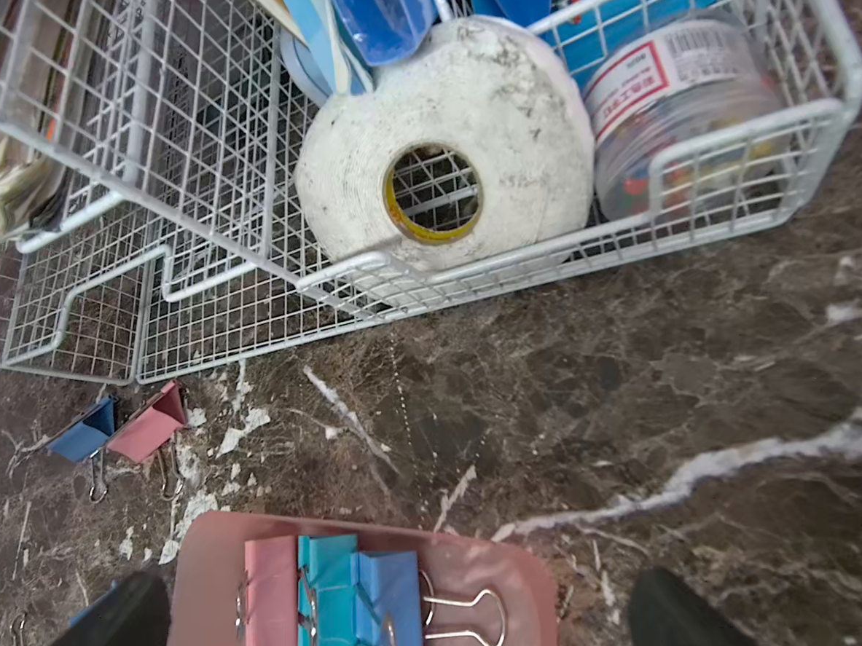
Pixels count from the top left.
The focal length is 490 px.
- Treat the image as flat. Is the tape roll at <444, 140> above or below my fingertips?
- Above.
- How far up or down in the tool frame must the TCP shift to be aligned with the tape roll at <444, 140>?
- Up 0.062 meters.
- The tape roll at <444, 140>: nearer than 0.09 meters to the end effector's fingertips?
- No.
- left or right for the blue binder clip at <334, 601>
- Left.
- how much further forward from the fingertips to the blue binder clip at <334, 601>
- Approximately 0.080 meters.
